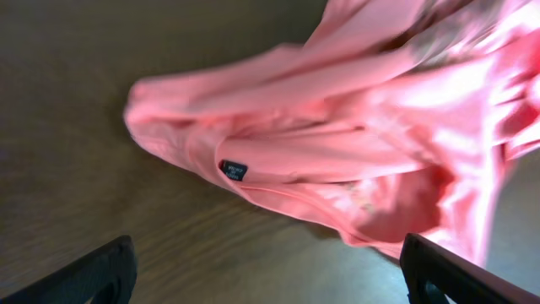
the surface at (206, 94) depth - 18cm
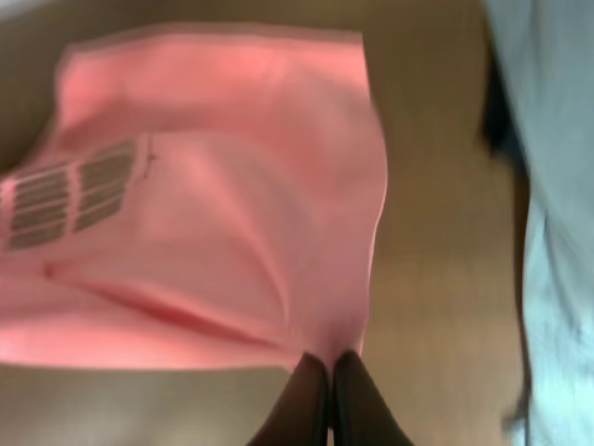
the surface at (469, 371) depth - 38cm
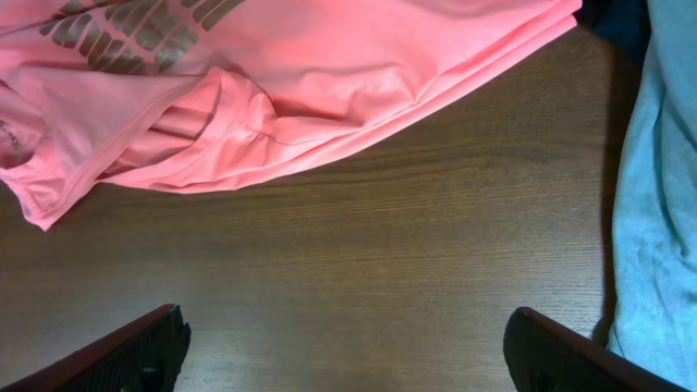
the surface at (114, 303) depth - 41cm
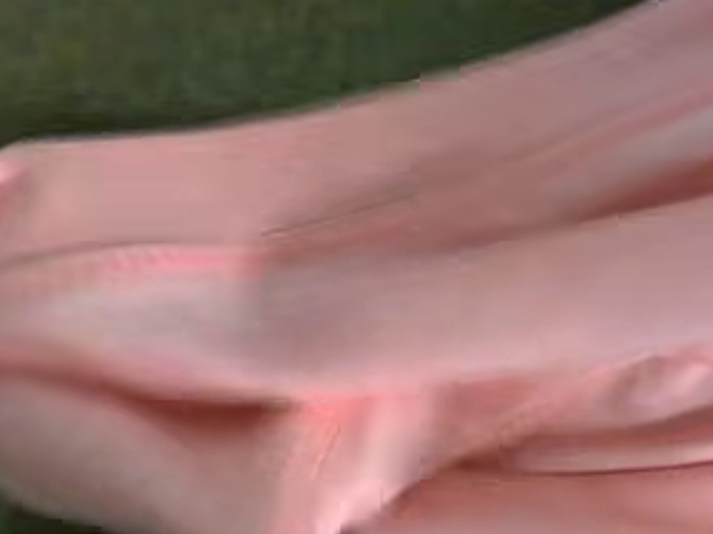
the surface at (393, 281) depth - 11cm
